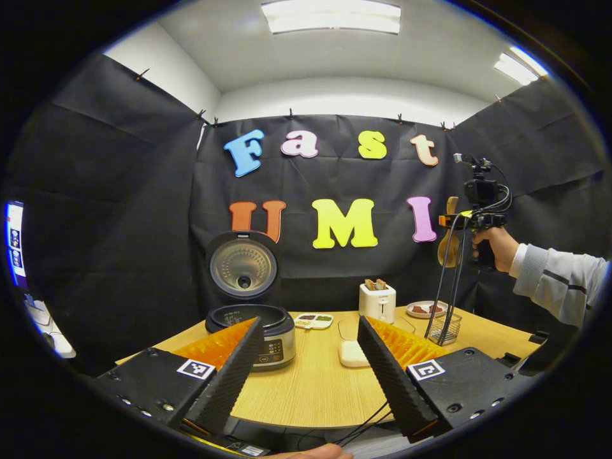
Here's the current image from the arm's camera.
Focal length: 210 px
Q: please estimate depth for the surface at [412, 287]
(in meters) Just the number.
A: 0.909
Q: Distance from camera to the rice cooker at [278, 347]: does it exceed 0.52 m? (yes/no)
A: no
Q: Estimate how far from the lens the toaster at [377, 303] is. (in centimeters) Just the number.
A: 62.7
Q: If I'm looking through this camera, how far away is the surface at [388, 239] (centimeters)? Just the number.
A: 97.5
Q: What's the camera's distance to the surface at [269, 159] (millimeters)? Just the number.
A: 1085
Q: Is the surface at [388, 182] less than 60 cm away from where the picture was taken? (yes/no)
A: no
